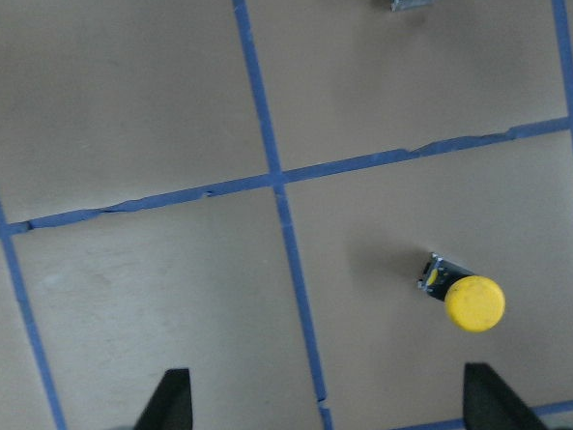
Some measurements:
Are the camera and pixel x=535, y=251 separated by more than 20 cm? yes
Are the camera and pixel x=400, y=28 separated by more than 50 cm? no
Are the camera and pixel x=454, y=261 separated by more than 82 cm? no
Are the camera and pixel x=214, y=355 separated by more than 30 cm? yes
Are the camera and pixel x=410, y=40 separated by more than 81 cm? no
